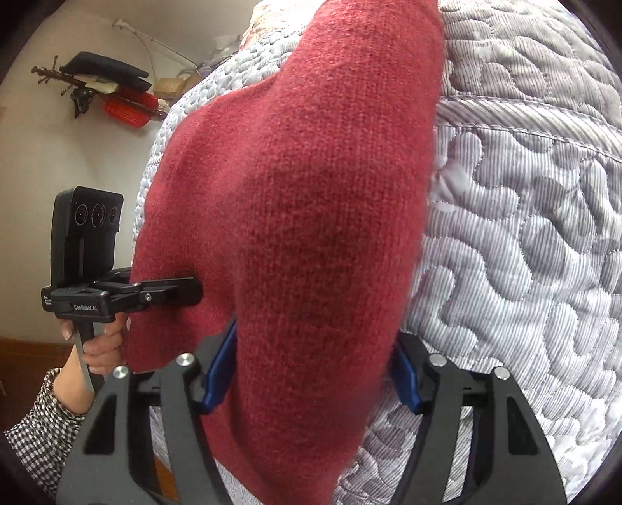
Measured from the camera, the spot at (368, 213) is 6.1 centimeters away.
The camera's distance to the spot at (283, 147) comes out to 6.2 centimeters.
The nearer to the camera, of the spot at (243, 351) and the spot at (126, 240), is the spot at (243, 351).
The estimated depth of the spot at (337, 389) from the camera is 6.8 centimeters.
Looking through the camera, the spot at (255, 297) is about 6.9 centimeters away.
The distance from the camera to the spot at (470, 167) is 7.9 centimeters.
